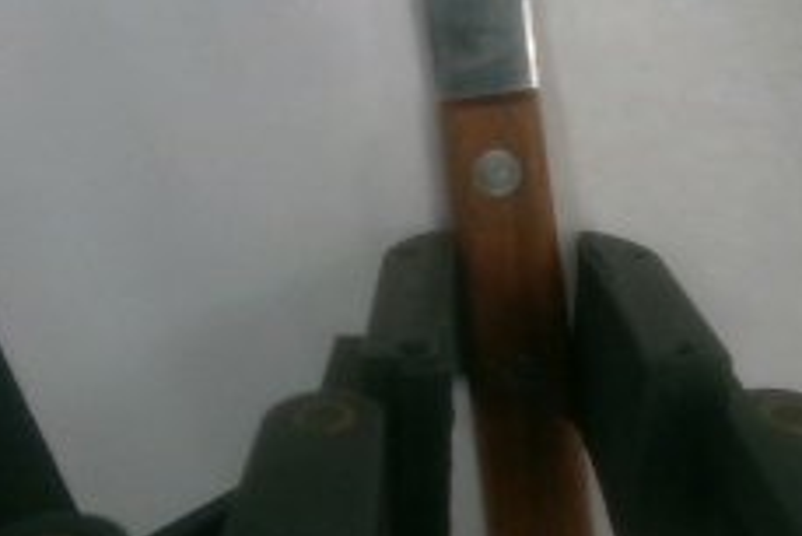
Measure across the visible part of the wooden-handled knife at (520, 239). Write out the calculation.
Physical size ≈ 1.1 cm
Opposite edges: (461, 246), (555, 235)
Size in pixels = sqrt((555 - 461)^2 + (246 - 235)^2) = 95 px
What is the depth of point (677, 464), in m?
0.070
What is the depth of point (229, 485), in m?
0.119
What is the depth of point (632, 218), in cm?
11.0
